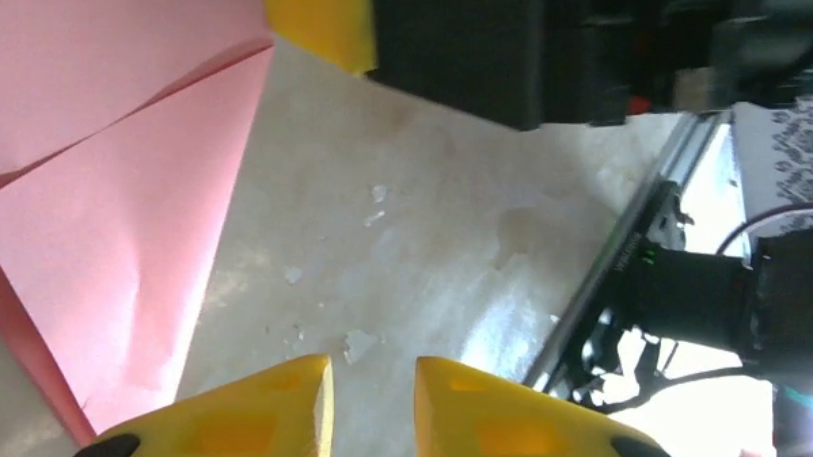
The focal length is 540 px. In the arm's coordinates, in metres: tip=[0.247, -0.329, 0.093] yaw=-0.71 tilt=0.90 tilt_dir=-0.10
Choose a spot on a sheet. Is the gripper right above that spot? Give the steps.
Sheet: at (95, 117)
Where the gripper would land: (170, 309)
Offset right in the picture ≈ -0.021 m
Offset up in the picture ≈ 0.052 m
Picture right, in the arm's axes = (cos(yaw), sin(yaw)) = (cos(-0.71), sin(-0.71)) = (0.758, -0.652)
Picture up, in the arm's axes = (-sin(yaw), cos(yaw)) = (0.652, 0.758)
Move = offset right × picture right + offset up × picture up = -0.021 × (0.758, -0.652) + 0.052 × (0.652, 0.758) = (0.018, 0.053) m
New position = tip + move = (0.247, -0.329) + (0.018, 0.053) = (0.265, -0.276) m
Length of the move = √(0.018² + 0.053²) = 0.056 m
Lined up (within 0.02 m)? 0.056 ≥ 0.02, so no
